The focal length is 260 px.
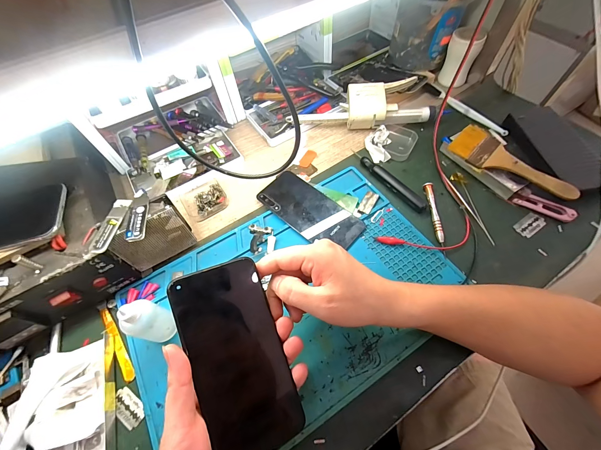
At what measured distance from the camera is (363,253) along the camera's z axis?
34.8cm

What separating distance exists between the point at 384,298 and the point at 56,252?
337 millimetres

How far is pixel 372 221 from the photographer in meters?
0.37

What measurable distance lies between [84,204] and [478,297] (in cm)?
43.6

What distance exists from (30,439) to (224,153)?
1.338 ft

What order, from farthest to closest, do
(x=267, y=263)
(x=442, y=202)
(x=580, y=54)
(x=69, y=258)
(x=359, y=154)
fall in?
(x=580, y=54), (x=359, y=154), (x=442, y=202), (x=69, y=258), (x=267, y=263)

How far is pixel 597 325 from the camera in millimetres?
232

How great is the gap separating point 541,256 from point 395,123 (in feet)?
0.92

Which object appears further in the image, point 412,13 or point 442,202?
point 412,13

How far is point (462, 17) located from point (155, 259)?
0.64 m

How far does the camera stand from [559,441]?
2.630 feet

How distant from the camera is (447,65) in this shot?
501 mm

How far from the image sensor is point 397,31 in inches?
19.46

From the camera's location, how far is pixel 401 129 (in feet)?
1.50

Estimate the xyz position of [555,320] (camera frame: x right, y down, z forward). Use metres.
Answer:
(0.230, 0.086, 0.237)

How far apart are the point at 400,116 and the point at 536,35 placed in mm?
939

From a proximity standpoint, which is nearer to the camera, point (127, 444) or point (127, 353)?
point (127, 444)

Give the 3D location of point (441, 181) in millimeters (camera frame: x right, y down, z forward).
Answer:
(214, -67, 399)

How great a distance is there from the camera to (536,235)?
1.135 ft

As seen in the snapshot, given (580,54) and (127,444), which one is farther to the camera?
(580,54)

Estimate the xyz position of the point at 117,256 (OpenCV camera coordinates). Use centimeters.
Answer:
(-21.0, 3.6, 30.3)

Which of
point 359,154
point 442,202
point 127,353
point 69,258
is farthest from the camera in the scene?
point 359,154

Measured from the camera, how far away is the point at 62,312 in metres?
0.31
